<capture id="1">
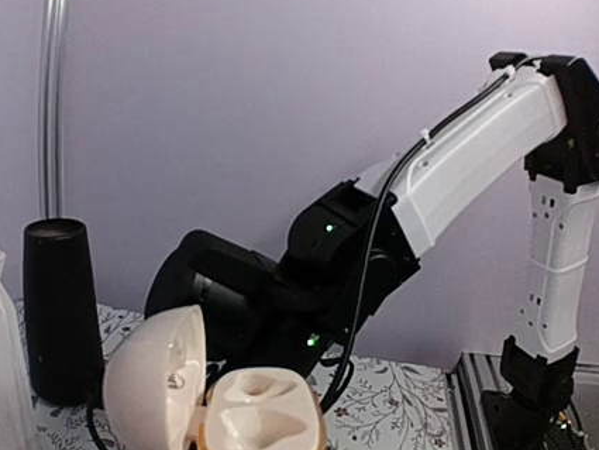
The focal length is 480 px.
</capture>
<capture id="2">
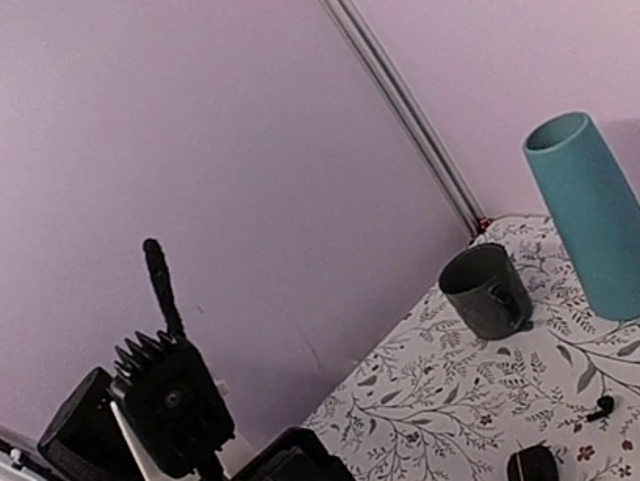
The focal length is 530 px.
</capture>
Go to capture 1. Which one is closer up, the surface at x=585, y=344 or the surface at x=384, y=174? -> The surface at x=384, y=174
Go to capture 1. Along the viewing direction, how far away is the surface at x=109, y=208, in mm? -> 772 mm
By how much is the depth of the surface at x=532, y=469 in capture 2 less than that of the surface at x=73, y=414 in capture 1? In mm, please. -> 85 mm
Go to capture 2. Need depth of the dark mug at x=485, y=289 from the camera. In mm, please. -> 562 mm
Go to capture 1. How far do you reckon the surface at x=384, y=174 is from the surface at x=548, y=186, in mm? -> 183 mm
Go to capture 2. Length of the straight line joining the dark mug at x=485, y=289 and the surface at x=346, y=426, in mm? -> 256 mm
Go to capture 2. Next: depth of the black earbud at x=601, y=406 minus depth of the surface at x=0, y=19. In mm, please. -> -164 mm
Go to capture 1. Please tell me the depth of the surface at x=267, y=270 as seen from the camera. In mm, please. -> 298 mm
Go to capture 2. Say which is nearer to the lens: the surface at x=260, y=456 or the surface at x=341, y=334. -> The surface at x=260, y=456
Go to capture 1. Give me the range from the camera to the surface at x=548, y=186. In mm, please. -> 401 mm
